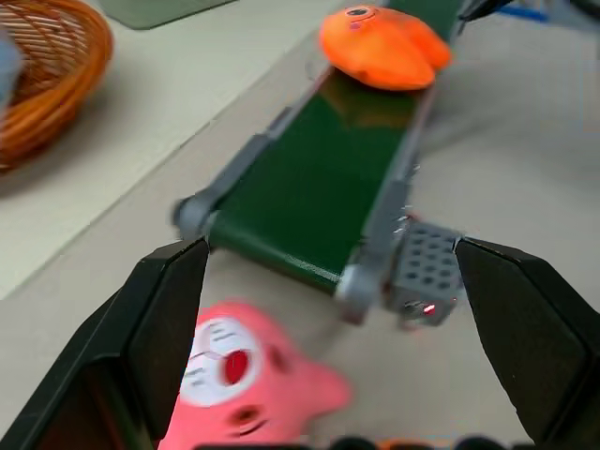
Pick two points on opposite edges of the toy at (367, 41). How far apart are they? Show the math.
True span ≈ 10.7 cm
Endpoints: (322, 25), (440, 69)
Span in the image = sqrt((440 - 322)^2 + (69 - 25)^2) = 126 px
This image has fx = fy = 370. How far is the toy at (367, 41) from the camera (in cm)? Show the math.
Distance from the camera = focal length * true span / span in the image = 370 * 10.7 / 126 = 31.4 cm
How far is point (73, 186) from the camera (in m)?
0.305
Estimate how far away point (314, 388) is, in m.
0.183
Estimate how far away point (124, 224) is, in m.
0.282
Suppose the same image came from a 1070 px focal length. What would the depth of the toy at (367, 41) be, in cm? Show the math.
Distance from the camera = focal length * true span / span in the image = 1070 * 10.7 / 126 = 90.9 cm
